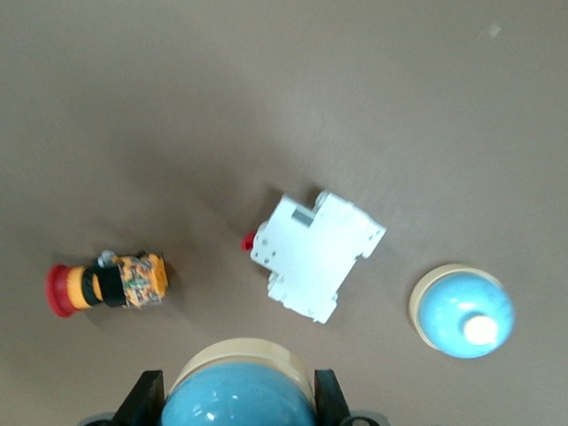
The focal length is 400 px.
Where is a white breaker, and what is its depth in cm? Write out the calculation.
Position in the image: (310, 248)
Endpoints: (276, 299), (342, 199)
Apparent size = sqrt((342 - 276)^2 + (299 - 199)^2) = 120 px
Real size ≈ 7.6 cm
Depth = focal length * real size / apparent size = 400 * 7.6 / 120 = 25.3 cm
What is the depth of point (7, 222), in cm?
29.4
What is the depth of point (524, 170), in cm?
26.6
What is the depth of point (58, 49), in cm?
26.7
